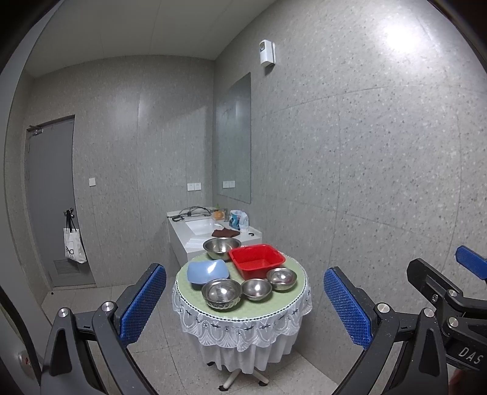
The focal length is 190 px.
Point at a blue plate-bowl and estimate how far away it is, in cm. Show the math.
Pixel: (206, 271)
Endpoints: (186, 274), (228, 270)
Size in the image = sqrt((228 - 186)^2 + (274 - 270)^2) = 42 px
True size ≈ 17.4 cm
Depth = focal length * true size / size in the image = 190 * 17.4 / 42 = 78.7 cm
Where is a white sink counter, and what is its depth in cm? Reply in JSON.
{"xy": [194, 240], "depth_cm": 138.5}
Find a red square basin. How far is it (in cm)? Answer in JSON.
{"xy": [257, 260], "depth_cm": 92.9}
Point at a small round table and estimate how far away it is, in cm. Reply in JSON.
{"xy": [274, 313], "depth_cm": 55.9}
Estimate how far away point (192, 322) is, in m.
0.59
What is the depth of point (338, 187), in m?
0.81
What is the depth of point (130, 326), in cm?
6.3
